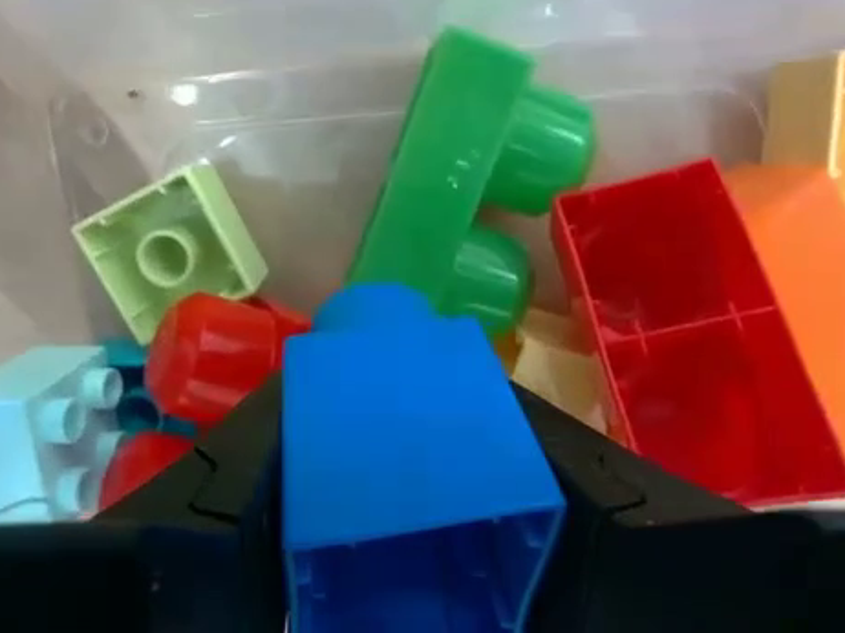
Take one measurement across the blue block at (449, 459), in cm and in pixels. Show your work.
Actual size ≈ 3.0 cm
Opposite edges: (282, 459), (544, 459)
Size in the image = 544 - 282 = 262 px
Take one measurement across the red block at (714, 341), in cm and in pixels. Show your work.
Actual size ≈ 3.3 cm
Opposite edges: (608, 387), (781, 313)
Size in the image = sqrt((781 - 608)^2 + (387 - 313)^2) = 188 px
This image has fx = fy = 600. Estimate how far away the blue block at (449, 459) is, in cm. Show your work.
Distance from the camera = focal length * actual size / size in the image = 600 * 3.0 / 262 = 6.9 cm
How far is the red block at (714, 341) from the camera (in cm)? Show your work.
Distance from the camera = focal length * actual size / size in the image = 600 * 3.3 / 188 = 10.5 cm
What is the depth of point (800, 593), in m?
0.038
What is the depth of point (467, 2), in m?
0.141
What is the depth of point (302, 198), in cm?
15.5
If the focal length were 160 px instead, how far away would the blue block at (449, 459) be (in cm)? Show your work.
Distance from the camera = focal length * actual size / size in the image = 160 * 3.0 / 262 = 1.8 cm
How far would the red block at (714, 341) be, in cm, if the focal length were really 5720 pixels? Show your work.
Distance from the camera = focal length * actual size / size in the image = 5720 * 3.3 / 188 = 100.4 cm
